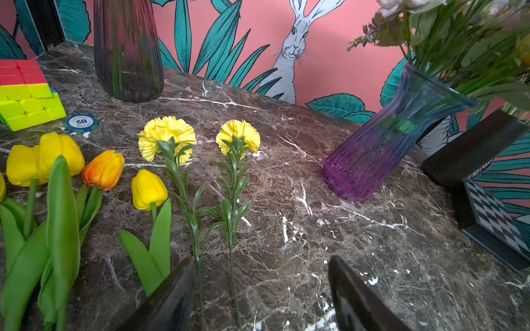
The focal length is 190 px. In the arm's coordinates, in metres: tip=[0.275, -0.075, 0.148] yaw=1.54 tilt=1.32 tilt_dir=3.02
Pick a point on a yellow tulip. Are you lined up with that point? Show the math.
Yellow tulip: at (150, 191)
Spot straight below the gripper: (211, 319)
Offset right in the image ≈ -0.094 m
Offset up in the image ≈ 0.095 m
Image right, in the arm's axes = (cos(yaw), sin(yaw)) = (cos(1.54), sin(1.54)) = (0.031, 1.000)
Image up, in the arm's axes = (-sin(yaw), cos(yaw)) = (-1.000, 0.031)
Move = offset right * image right + offset up * image up = -0.094 * (0.031, 1.000) + 0.095 * (-1.000, 0.031) = (-0.098, -0.091) m
Target = tip + move = (0.275, -0.075) + (-0.098, -0.091) = (0.177, -0.166) m
Length of the move = sqrt((-0.098)^2 + (-0.091)^2) = 0.134 m
Lined up (within 0.02 m)? 0.134 >= 0.02, so no
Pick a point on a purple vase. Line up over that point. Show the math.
Purple vase: at (363, 161)
Spot straight below the gripper: (211, 319)
Offset right in the image ≈ 0.204 m
Offset up in the image ≈ 0.197 m
Image right, in the arm's axes = (cos(yaw), sin(yaw)) = (cos(1.54), sin(1.54)) = (0.031, 1.000)
Image up, in the arm's axes = (-sin(yaw), cos(yaw)) = (-1.000, 0.031)
Move = offset right * image right + offset up * image up = 0.204 * (0.031, 1.000) + 0.197 * (-1.000, 0.031) = (-0.191, 0.210) m
Target = tip + move = (0.275, -0.075) + (-0.191, 0.210) = (0.084, 0.135) m
Length of the move = sqrt((-0.191)^2 + 0.210^2) = 0.284 m
Lined up before moving (within 0.02 m)? 0.284 >= 0.02, so no
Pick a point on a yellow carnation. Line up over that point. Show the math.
Yellow carnation: at (166, 128)
Spot straight below the gripper: (211, 319)
Offset right in the image ≈ -0.105 m
Offset up in the image ≈ 0.176 m
Image right, in the arm's axes = (cos(yaw), sin(yaw)) = (cos(1.54), sin(1.54)) = (0.031, 1.000)
Image up, in the arm's axes = (-sin(yaw), cos(yaw)) = (-1.000, 0.031)
Move = offset right * image right + offset up * image up = -0.105 * (0.031, 1.000) + 0.176 * (-1.000, 0.031) = (-0.179, -0.100) m
Target = tip + move = (0.275, -0.075) + (-0.179, -0.100) = (0.096, -0.175) m
Length of the move = sqrt((-0.179)^2 + (-0.100)^2) = 0.205 m
Lined up before moving (within 0.02 m)? 0.205 >= 0.02, so no
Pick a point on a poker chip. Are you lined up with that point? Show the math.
Poker chip: at (80, 123)
Spot straight below the gripper: (211, 319)
Offset right in the image ≈ -0.227 m
Offset up in the image ≈ 0.194 m
Image right, in the arm's axes = (cos(yaw), sin(yaw)) = (cos(1.54), sin(1.54)) = (0.031, 1.000)
Image up, in the arm's axes = (-sin(yaw), cos(yaw)) = (-1.000, 0.031)
Move = offset right * image right + offset up * image up = -0.227 * (0.031, 1.000) + 0.194 * (-1.000, 0.031) = (-0.201, -0.221) m
Target = tip + move = (0.275, -0.075) + (-0.201, -0.221) = (0.074, -0.296) m
Length of the move = sqrt((-0.201)^2 + (-0.221)^2) = 0.299 m
Lined up (within 0.02 m)? 0.299 >= 0.02, so no
